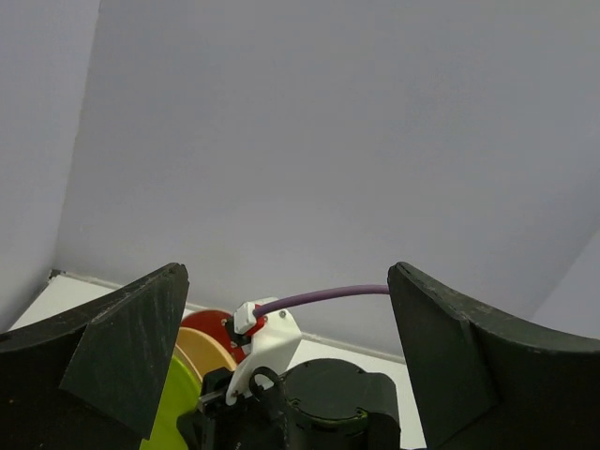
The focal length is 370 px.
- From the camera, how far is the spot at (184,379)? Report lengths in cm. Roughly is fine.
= 38
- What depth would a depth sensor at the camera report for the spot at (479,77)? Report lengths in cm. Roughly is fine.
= 69
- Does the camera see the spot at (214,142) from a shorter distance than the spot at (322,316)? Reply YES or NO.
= YES.
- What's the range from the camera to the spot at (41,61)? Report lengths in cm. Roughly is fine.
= 47
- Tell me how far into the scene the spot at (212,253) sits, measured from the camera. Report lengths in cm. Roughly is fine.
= 80
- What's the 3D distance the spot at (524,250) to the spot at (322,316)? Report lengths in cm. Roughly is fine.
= 52
